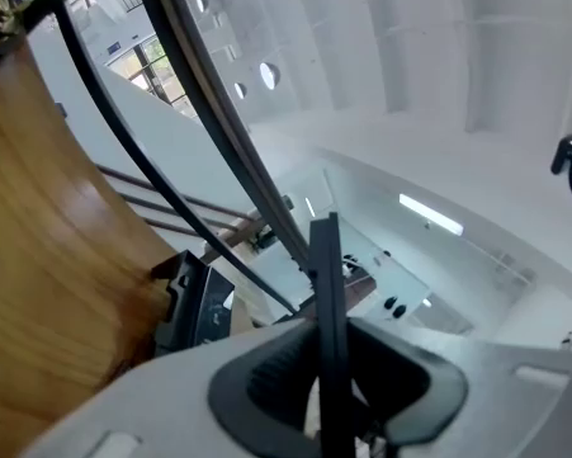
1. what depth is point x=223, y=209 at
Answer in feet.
It's 7.1 feet away.
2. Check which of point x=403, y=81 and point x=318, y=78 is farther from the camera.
Probably point x=318, y=78.
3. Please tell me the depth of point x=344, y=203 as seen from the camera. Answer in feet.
Close to 15.0 feet.
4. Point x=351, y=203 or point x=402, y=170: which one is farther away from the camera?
Point x=351, y=203, by depth.
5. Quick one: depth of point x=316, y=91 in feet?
About 14.5 feet.
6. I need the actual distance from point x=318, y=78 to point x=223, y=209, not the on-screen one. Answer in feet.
roughly 13.8 feet
